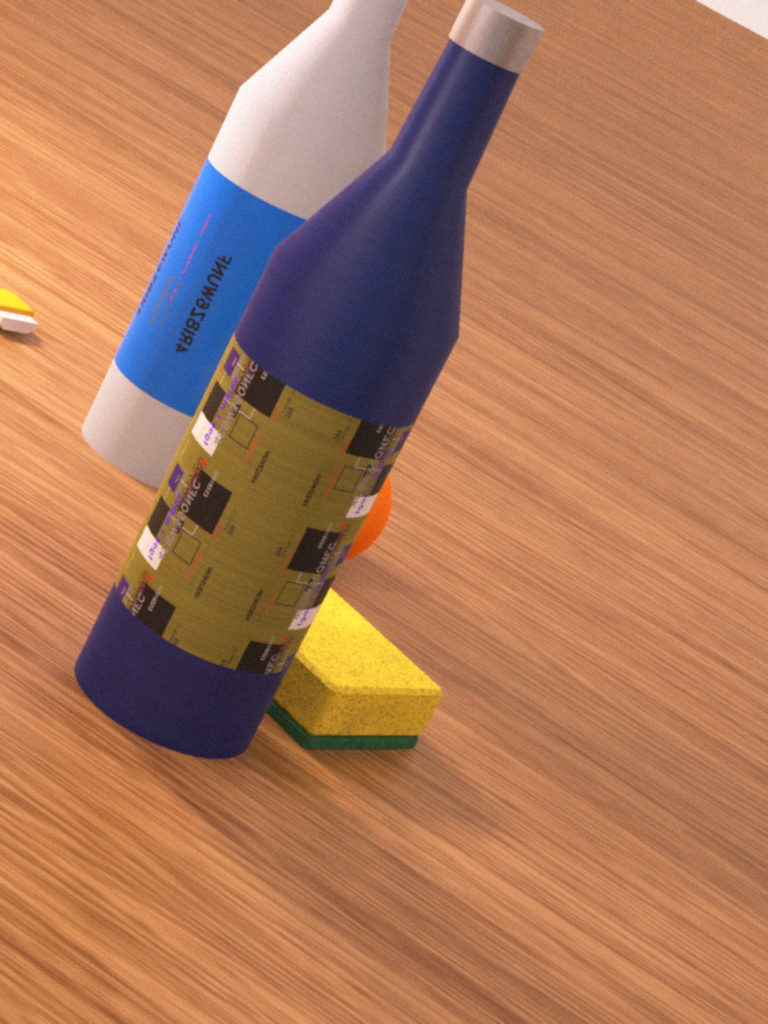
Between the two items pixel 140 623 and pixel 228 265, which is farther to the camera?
pixel 228 265

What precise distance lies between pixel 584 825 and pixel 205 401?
270 mm

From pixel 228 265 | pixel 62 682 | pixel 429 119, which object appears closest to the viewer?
pixel 429 119

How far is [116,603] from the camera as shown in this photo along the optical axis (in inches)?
37.03

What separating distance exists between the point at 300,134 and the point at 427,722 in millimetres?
282

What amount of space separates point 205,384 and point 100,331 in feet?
0.70

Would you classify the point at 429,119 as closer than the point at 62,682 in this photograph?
Yes

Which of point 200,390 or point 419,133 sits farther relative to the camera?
point 200,390

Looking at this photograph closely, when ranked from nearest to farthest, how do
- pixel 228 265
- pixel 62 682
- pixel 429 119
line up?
1. pixel 429 119
2. pixel 62 682
3. pixel 228 265

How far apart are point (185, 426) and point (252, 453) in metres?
0.28

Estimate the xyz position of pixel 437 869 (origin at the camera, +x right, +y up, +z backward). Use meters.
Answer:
(0.021, -0.138, -0.951)

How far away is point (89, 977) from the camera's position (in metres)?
0.77

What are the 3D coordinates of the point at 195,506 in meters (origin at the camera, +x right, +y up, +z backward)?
(-0.070, 0.002, -0.913)

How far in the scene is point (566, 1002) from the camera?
902 mm

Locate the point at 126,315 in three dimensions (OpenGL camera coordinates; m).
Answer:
(-0.148, 0.113, -1.411)

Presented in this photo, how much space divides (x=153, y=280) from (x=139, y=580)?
0.929 feet

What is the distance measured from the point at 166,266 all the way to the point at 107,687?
0.29 metres

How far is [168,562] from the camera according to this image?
92.0cm

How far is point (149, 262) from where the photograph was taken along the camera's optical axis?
1.53 m

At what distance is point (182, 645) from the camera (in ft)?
3.03

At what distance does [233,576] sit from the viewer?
91.2 centimetres

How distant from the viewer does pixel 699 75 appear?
412.4 cm

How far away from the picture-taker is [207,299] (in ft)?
3.78
